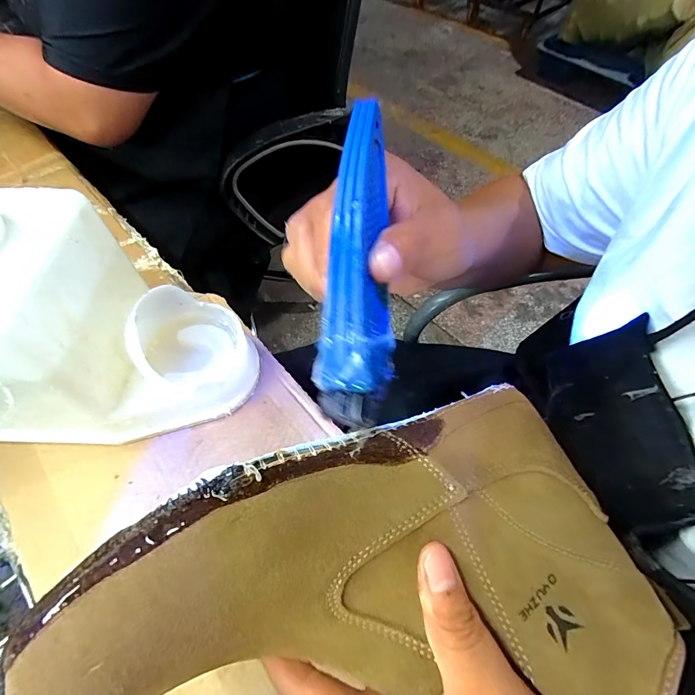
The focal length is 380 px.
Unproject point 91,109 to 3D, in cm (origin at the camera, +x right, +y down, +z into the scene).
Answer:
(-31.3, -29.1, 46.5)

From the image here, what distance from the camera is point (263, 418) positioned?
34.0 centimetres

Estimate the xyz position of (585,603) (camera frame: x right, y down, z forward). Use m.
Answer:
(0.101, 0.109, 0.162)

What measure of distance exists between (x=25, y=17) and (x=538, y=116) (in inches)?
92.69

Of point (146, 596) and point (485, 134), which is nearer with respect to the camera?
point (146, 596)

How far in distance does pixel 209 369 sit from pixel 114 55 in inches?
15.78

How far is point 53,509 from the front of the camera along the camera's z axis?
29.9cm

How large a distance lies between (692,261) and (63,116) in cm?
64.5

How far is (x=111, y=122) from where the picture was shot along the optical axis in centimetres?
48.8

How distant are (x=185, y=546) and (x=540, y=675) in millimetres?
141

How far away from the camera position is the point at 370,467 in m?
0.159

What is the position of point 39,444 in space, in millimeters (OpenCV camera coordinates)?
(-258, 81, 319)

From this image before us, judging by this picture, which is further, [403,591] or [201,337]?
[201,337]

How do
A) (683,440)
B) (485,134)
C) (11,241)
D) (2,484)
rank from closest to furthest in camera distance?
(683,440) < (11,241) < (2,484) < (485,134)

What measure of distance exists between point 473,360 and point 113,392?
15.91 inches

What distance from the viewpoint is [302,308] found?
51.47 inches

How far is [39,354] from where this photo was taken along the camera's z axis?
229 millimetres

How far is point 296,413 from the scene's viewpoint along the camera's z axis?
0.342 meters

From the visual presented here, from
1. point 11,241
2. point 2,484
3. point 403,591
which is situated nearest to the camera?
point 403,591

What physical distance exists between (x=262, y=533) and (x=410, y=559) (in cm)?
6.2

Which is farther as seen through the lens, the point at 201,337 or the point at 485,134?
the point at 485,134

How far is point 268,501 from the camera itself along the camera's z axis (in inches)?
5.43

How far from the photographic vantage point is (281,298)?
133.2 cm
